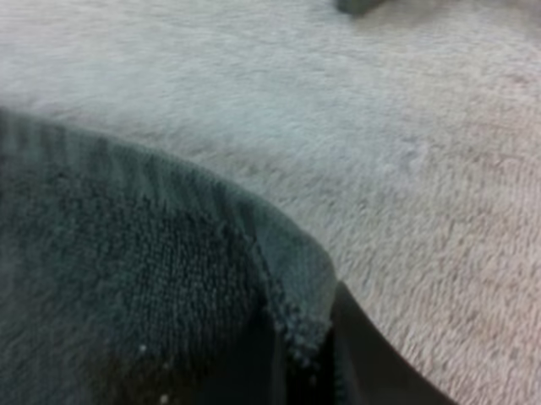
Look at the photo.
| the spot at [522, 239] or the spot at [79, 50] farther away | spot at [79, 50] |
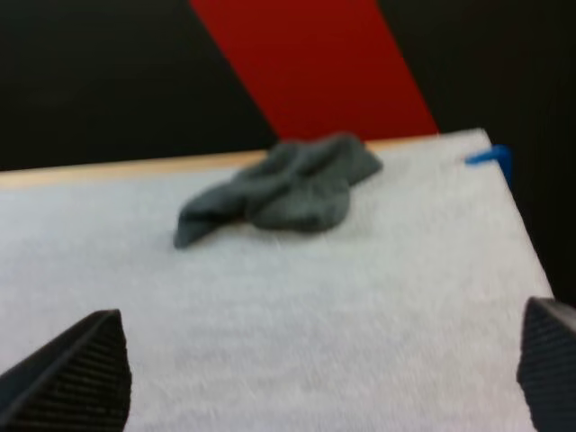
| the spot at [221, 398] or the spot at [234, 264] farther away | spot at [234, 264] |
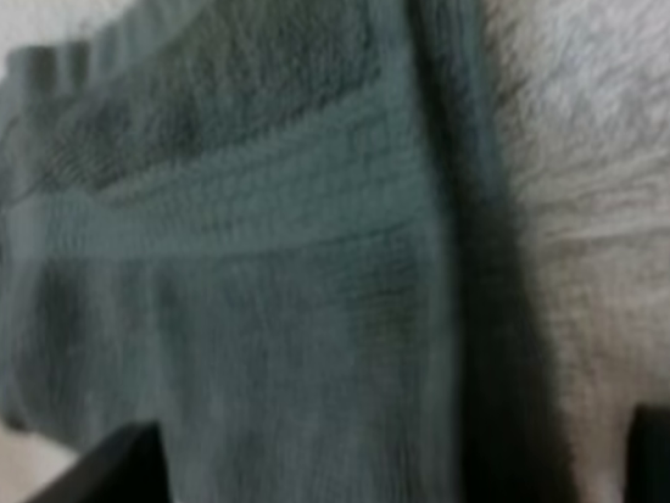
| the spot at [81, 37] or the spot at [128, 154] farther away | spot at [81, 37] |
